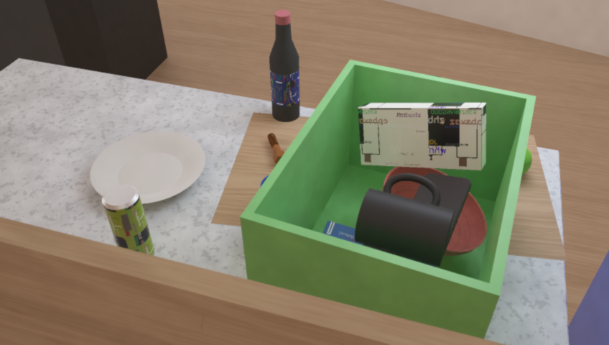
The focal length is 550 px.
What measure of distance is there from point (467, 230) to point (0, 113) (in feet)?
3.300

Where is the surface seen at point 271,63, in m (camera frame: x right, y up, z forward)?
(-0.065, 0.216, 1.097)

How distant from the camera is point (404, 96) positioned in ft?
3.028

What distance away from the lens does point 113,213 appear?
801 mm

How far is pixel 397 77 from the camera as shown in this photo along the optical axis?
906 millimetres

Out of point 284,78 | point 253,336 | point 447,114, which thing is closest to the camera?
point 253,336

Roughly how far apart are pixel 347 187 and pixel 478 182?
0.230m

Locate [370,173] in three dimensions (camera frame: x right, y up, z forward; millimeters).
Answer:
(125, -2, 1044)

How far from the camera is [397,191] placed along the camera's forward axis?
0.870 metres

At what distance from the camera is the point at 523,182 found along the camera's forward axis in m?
1.025

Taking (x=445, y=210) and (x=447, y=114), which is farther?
(x=447, y=114)

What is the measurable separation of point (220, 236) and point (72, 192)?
304 mm

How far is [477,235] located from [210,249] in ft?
1.384

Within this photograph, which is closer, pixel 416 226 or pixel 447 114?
pixel 416 226

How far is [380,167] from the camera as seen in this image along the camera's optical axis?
1038 millimetres

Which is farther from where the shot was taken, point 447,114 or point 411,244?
point 447,114

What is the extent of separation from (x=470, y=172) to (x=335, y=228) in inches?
11.07

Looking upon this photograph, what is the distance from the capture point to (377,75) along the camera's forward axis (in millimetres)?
919

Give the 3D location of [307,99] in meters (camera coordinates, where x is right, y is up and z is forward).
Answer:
(0.013, 0.379, 2.875)

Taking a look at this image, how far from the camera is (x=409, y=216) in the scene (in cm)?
65.3

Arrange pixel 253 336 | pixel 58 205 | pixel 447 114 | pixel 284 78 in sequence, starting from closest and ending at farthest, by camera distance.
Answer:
1. pixel 253 336
2. pixel 447 114
3. pixel 58 205
4. pixel 284 78

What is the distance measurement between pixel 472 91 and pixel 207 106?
1.956 feet

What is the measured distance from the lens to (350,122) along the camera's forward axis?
0.998m
